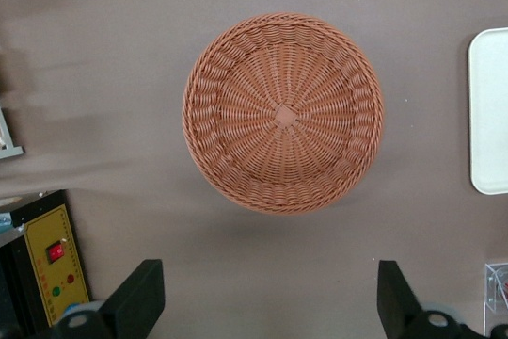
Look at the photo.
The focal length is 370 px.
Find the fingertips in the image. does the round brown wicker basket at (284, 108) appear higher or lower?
Higher.
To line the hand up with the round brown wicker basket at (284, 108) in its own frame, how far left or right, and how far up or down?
Left: 11 millimeters, then up: 46 millimeters.
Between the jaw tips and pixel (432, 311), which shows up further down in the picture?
Pixel (432, 311).
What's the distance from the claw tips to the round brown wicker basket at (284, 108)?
426 millimeters.
